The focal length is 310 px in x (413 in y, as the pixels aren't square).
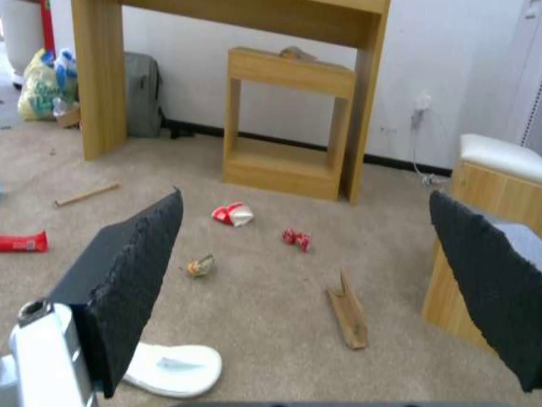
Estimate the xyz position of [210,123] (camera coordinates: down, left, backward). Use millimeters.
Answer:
(-415, 417, -2109)

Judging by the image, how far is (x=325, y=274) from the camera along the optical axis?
1.051 meters

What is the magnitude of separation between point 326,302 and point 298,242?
0.797 feet

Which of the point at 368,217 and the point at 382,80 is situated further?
the point at 382,80

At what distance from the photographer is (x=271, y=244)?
1.158 meters

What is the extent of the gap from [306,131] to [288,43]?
0.441 meters

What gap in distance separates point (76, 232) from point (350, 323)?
3.058 feet

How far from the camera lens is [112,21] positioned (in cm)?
160.2

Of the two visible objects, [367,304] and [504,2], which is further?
[504,2]

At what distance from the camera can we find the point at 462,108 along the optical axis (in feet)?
6.434

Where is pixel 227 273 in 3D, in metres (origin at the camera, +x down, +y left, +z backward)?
(0.170, 0.139, -0.989)

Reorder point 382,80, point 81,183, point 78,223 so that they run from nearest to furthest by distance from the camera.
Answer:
1. point 78,223
2. point 81,183
3. point 382,80

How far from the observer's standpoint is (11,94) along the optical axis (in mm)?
2241

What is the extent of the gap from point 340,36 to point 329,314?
1.203 meters

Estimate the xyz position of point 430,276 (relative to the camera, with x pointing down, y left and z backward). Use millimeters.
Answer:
(205, -603, -1116)

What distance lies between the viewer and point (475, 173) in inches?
30.51

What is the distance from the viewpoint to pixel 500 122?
156.0cm

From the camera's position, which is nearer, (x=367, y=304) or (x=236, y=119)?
(x=367, y=304)

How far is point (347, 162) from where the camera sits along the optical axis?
5.186 ft

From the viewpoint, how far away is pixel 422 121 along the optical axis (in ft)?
6.582

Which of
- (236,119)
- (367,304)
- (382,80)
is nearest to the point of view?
(367,304)

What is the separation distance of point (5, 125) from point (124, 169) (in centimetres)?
83.0

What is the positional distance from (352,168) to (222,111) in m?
0.992
